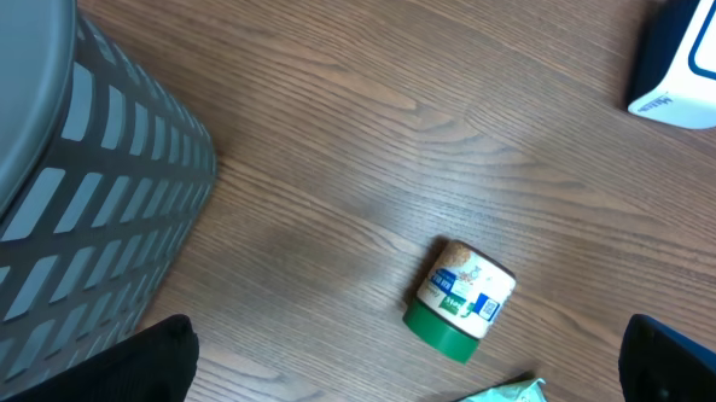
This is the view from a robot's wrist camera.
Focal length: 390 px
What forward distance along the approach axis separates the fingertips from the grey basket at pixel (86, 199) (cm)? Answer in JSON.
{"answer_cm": 6.5}
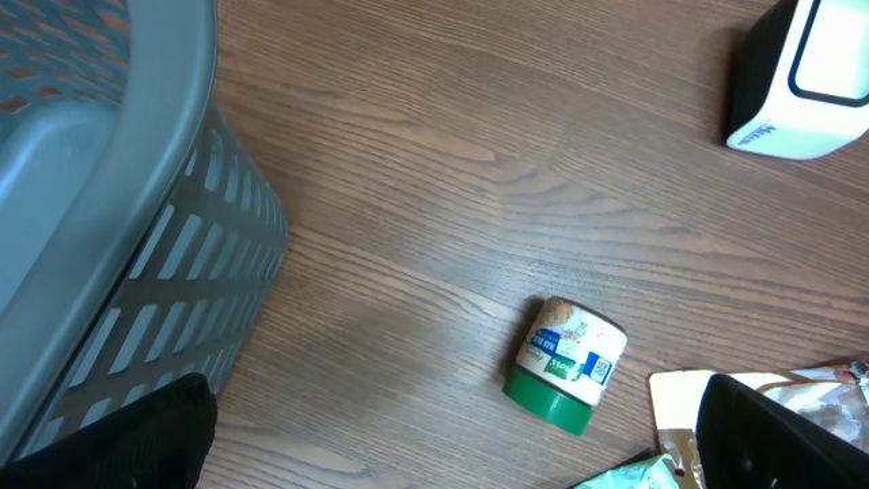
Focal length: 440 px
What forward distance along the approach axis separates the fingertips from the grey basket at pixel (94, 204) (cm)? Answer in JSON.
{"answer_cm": 2.3}
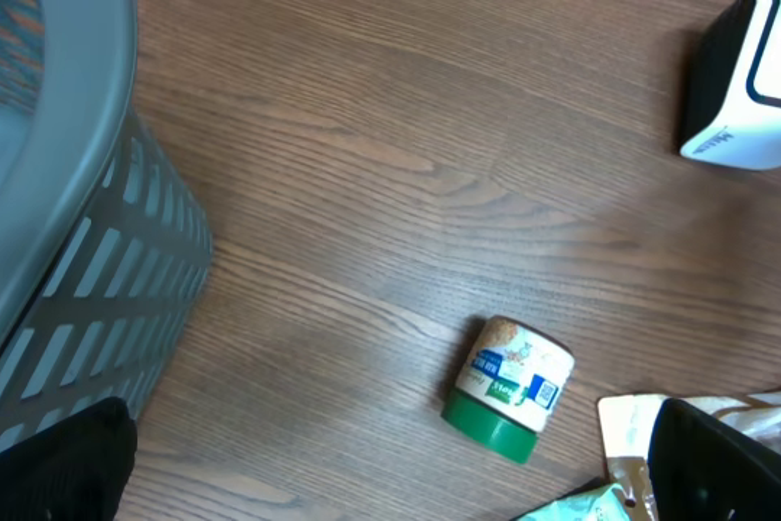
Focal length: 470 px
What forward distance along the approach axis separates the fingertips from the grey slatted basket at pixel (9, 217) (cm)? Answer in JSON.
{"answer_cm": 2.3}
